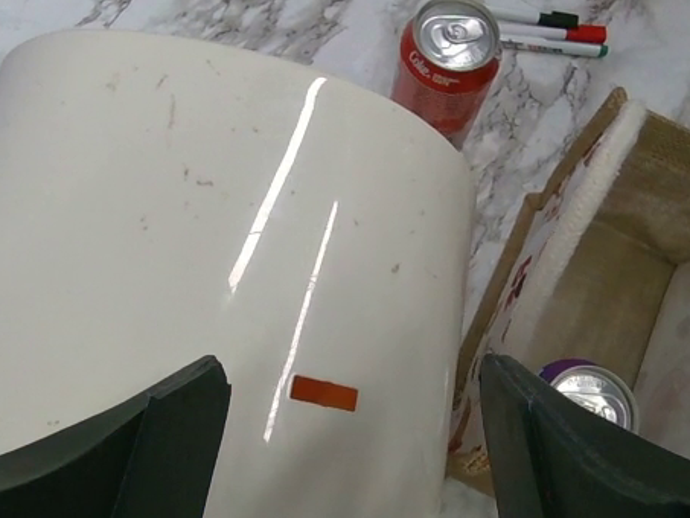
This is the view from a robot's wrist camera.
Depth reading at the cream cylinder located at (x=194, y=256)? 18.3 centimeters.
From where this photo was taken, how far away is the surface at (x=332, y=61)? 49.1 centimeters.
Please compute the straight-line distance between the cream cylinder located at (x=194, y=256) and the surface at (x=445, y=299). 9.3 centimeters.
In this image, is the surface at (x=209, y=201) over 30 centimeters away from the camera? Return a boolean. False
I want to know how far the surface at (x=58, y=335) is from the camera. 17.5 centimeters.
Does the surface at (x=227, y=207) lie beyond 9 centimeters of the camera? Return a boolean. True
